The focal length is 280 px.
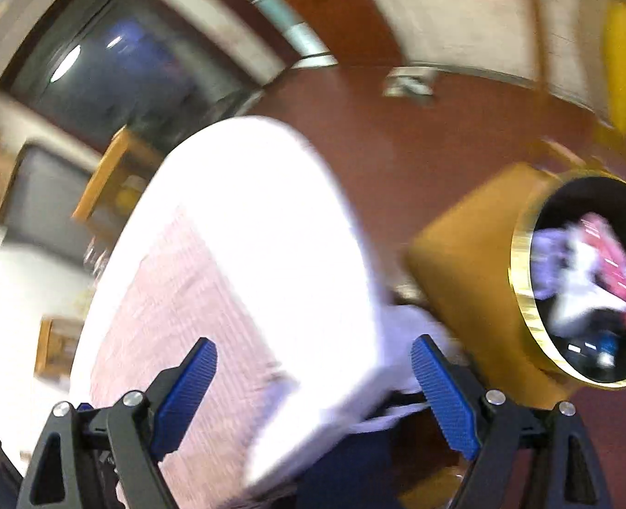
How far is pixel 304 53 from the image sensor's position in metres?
2.533

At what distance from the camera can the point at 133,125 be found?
209.9cm

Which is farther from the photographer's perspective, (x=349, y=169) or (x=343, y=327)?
(x=349, y=169)

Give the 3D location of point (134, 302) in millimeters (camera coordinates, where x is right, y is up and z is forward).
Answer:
(-355, -92, 478)

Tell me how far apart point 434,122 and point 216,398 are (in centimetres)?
146.0

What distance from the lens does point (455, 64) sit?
121.8cm

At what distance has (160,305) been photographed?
39.8cm

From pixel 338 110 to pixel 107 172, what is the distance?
1.448m

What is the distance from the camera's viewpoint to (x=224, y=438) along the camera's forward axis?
0.225 metres

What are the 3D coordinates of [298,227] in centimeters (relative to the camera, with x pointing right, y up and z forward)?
(-1.4, 2.7, 27.7)

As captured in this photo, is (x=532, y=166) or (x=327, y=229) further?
(x=532, y=166)

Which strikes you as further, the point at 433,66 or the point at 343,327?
the point at 433,66

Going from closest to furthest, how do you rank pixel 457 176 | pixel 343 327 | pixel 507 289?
pixel 343 327 < pixel 507 289 < pixel 457 176

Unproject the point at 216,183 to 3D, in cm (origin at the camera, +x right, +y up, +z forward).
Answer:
(-15.9, 11.7, 43.7)

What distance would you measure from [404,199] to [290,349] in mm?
1075

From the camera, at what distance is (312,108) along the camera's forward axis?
1.908 meters

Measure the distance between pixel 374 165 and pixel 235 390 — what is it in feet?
4.249

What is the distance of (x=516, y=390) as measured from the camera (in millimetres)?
343

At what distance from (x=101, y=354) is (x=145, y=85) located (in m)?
2.595

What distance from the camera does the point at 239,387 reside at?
0.784 ft

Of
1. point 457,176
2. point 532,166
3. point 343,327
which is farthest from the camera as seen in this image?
point 457,176

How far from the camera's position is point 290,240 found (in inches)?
10.81

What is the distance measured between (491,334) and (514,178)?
14.13 inches
